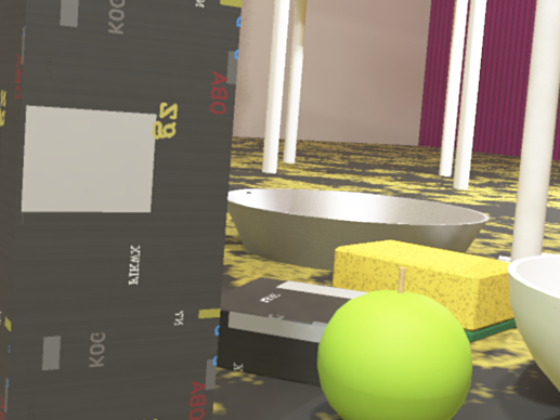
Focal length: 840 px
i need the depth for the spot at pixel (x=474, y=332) 0.487 m
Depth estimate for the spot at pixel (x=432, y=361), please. 0.309 m
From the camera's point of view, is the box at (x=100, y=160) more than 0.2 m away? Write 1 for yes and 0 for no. 1
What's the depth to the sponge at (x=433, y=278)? 0.498 m
